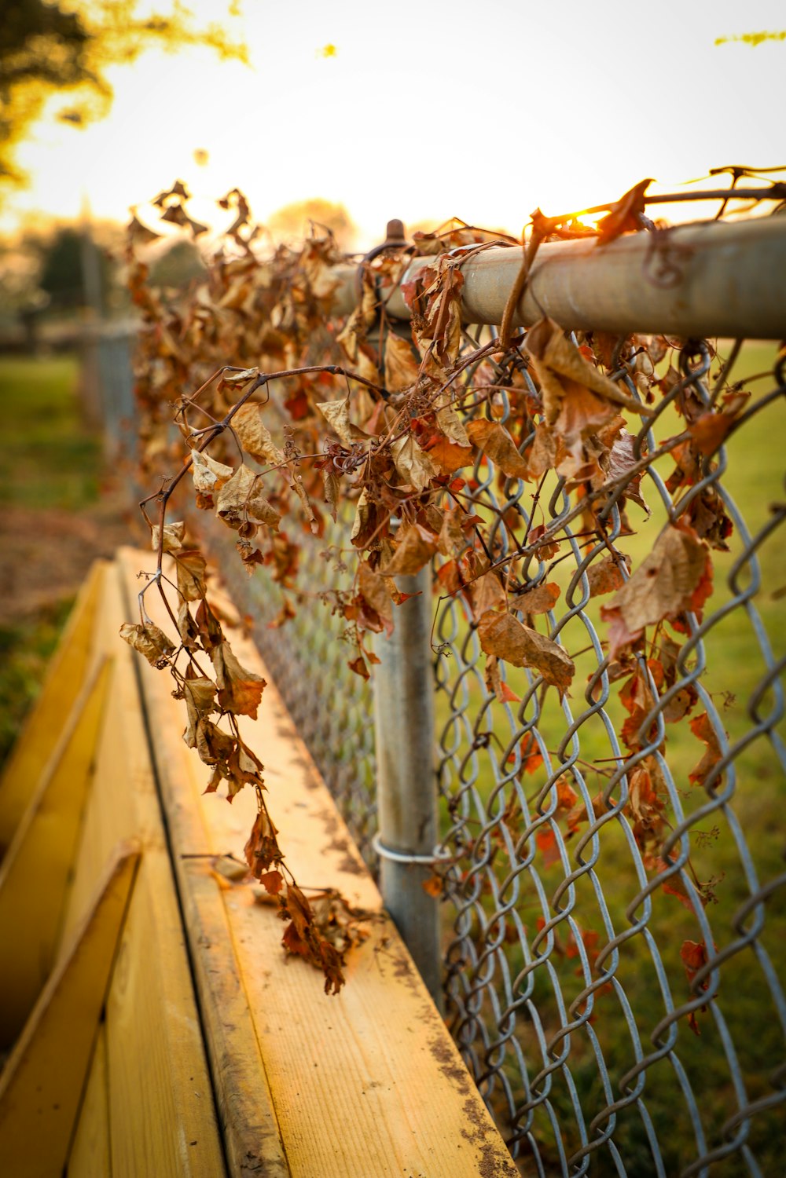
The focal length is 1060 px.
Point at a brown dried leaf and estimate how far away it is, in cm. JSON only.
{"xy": [569, 370], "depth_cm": 58.2}
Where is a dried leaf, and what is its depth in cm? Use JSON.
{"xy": [665, 581], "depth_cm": 58.4}
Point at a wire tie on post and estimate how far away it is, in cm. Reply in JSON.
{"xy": [408, 855], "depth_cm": 101.0}
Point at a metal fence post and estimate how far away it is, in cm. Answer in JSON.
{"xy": [409, 775], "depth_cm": 99.5}
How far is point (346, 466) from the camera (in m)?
0.734
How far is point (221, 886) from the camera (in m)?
1.034
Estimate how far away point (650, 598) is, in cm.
58.6
